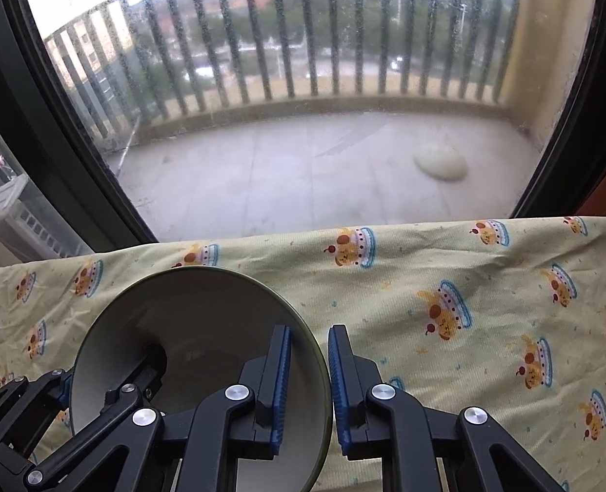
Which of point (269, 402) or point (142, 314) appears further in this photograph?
point (142, 314)

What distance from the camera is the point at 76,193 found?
1.113 ft

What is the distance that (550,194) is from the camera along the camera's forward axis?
0.390m

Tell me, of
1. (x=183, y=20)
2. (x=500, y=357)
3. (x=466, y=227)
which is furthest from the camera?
(x=183, y=20)

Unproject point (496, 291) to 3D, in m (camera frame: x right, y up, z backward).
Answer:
(0.142, -0.032, -0.186)

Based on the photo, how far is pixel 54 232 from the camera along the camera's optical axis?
1131 mm

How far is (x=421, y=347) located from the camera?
0.568 ft

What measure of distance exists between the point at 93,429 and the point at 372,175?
0.434 meters

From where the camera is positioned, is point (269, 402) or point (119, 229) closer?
point (269, 402)

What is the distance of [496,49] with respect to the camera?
252 mm

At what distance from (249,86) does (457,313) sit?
32.2 cm

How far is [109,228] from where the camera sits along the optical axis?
1.382ft

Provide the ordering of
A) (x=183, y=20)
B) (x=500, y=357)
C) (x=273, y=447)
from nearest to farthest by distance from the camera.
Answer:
(x=273, y=447), (x=500, y=357), (x=183, y=20)

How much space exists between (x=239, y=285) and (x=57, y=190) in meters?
0.393

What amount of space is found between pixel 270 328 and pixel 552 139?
1.680 ft

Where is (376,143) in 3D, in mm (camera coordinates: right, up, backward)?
(100, 141, -386)

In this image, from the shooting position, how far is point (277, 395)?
7.9cm

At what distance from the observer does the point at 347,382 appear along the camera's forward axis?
0.271ft

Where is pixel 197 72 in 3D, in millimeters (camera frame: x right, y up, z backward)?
(-124, 206, -298)

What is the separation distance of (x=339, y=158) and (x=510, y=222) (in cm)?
25.0

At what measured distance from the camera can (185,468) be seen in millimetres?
48

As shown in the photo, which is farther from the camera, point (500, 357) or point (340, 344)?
point (500, 357)

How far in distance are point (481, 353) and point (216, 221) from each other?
1.475 feet
